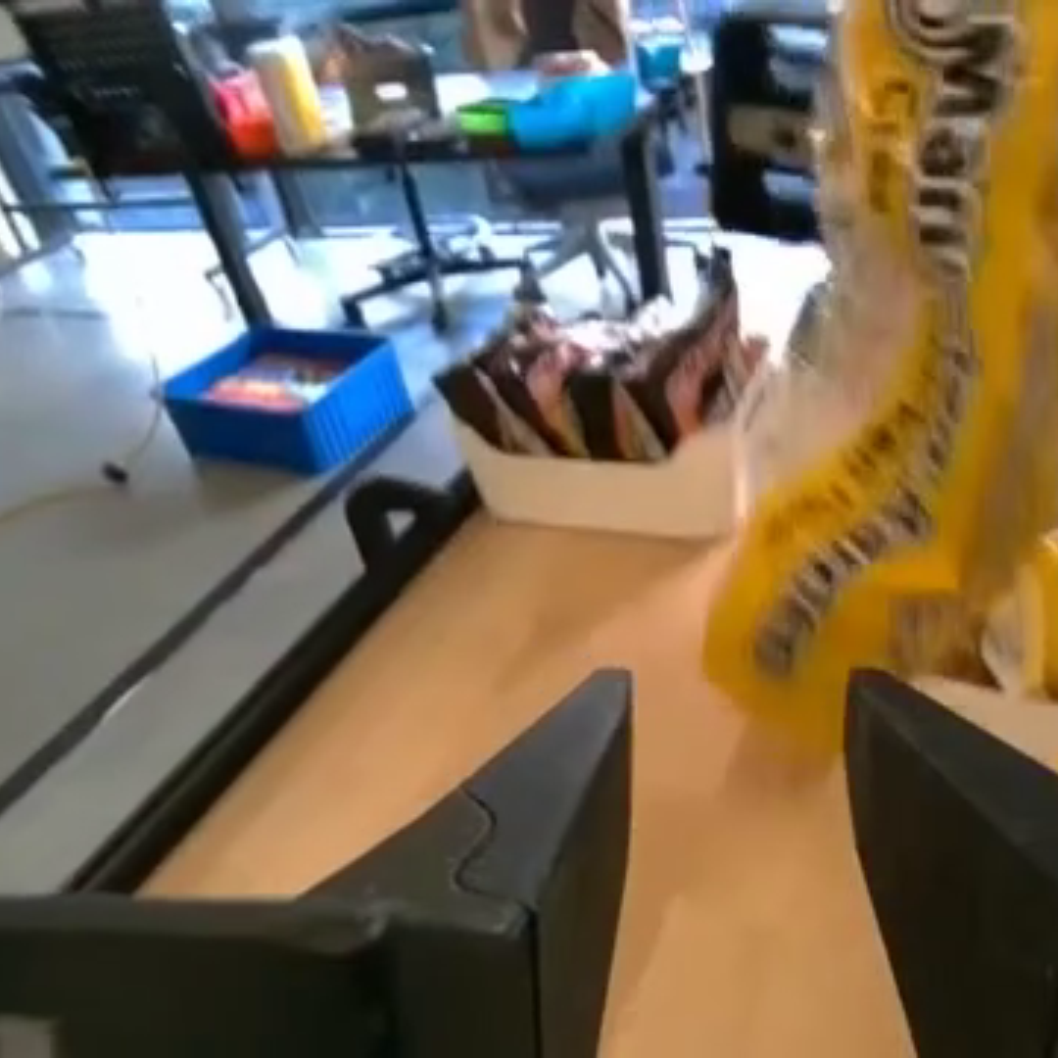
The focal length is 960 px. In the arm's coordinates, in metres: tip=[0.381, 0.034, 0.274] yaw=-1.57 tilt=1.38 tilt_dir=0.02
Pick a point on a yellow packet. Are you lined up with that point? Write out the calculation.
Yellow packet: at (962, 383)
Going straight down, the gripper lands: below the image
Error right in the image: about 0.044 m
Error up in the image: about 0.066 m
Image right, in the arm's axes = (cos(yaw), sin(yaw)) = (cos(-1.57), sin(-1.57)) = (0.001, -1.000)
Image up, in the arm's axes = (-sin(yaw), cos(yaw)) = (1.000, 0.001)
Move = error right * image right + error up * image up = 0.044 * (0.001, -1.000) + 0.066 * (1.000, 0.001) = (0.066, -0.044) m
New position = tip + move = (0.381, 0.034) + (0.066, -0.044) = (0.447, -0.010) m
Length of the move = sqrt(0.066^2 + (-0.044)^2) = 0.079 m
Lined up (within 0.02 m)? 0.079 >= 0.02, so no
